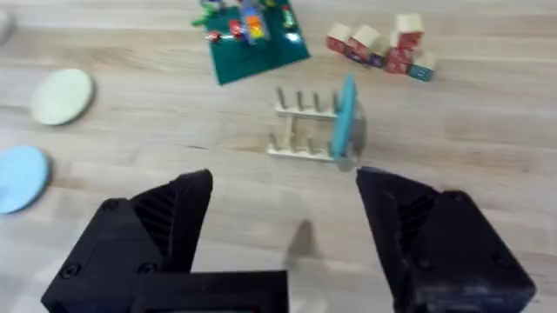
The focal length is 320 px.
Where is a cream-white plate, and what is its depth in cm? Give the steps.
Position in the image: (63, 96)
Edge pixels: (38, 121), (87, 73)
Span in the image = √((87 - 38)² + (121 - 73)²) = 69 px
Physical span ≈ 11.8 cm
Distance from the camera = focal length · physical span / span in the image = 320 · 11.8 / 69 = 54.7 cm
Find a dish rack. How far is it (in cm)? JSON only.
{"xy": [303, 130], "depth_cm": 47.7}
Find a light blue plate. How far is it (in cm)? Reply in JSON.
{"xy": [18, 177], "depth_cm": 52.1}
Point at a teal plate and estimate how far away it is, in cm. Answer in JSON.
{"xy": [349, 123], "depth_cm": 35.7}
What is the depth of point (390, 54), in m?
0.46
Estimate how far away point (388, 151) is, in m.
0.45
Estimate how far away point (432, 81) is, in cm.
47.5
